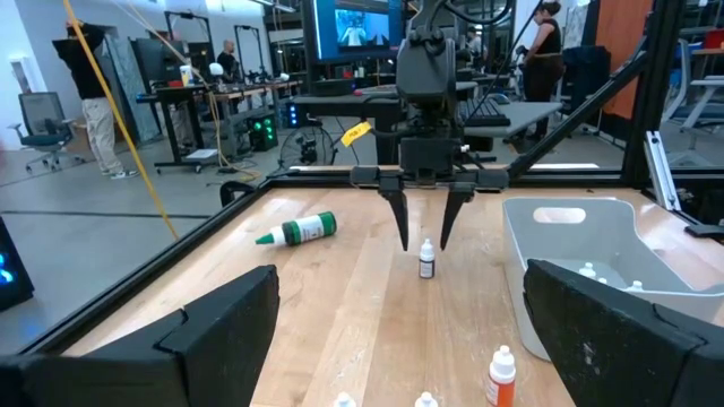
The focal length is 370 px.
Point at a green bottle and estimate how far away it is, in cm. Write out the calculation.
Location: (306, 230)
Opposite edges: (256, 242), (334, 222)
Size in the image = √((334 − 256)² + (242 − 222)²) = 81 px
True size ≈ 11.9 cm
Distance = focal length × true size ÷ size in the image = 370 × 11.9 ÷ 81 = 54.4 cm
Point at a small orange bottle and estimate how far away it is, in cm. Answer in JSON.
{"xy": [501, 377], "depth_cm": 26.0}
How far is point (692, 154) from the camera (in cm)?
297.8
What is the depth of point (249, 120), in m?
4.515
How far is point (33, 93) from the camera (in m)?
4.523
